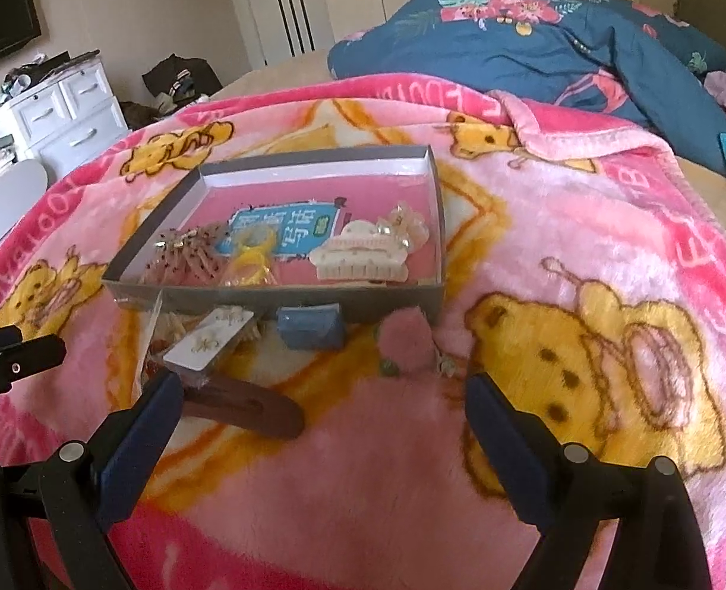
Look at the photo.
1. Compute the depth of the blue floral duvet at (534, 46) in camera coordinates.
about 43.5cm
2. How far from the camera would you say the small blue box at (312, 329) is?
about 23.4cm
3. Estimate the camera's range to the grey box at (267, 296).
about 25.2cm
